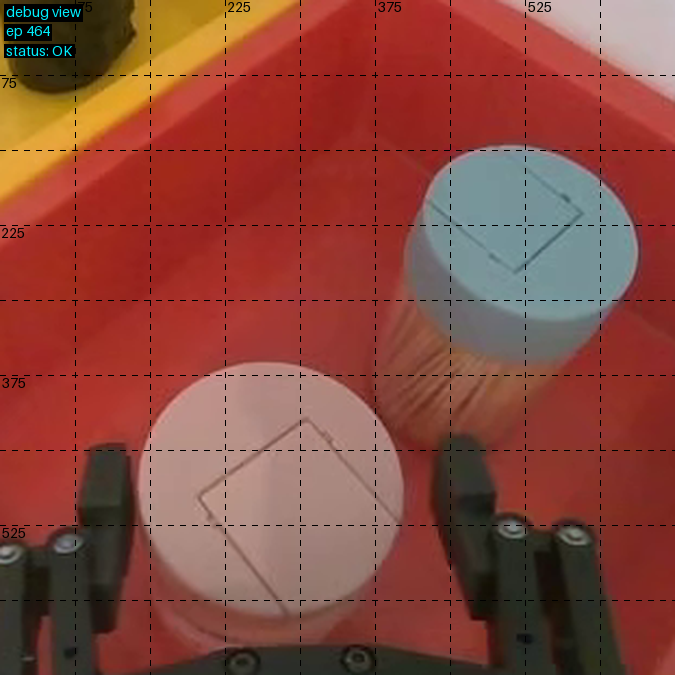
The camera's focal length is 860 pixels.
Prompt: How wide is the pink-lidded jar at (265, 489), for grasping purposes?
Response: 1.9 inches

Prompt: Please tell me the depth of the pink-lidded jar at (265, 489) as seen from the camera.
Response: 6.1 inches

